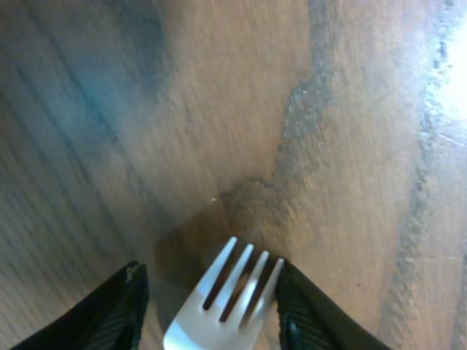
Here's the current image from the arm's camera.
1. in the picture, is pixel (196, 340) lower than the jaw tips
yes
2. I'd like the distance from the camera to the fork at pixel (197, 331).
0.085 metres
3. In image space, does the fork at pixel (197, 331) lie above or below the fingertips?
below
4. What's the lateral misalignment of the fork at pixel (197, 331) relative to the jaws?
0.003 metres left
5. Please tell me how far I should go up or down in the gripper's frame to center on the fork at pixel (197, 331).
0.003 metres down
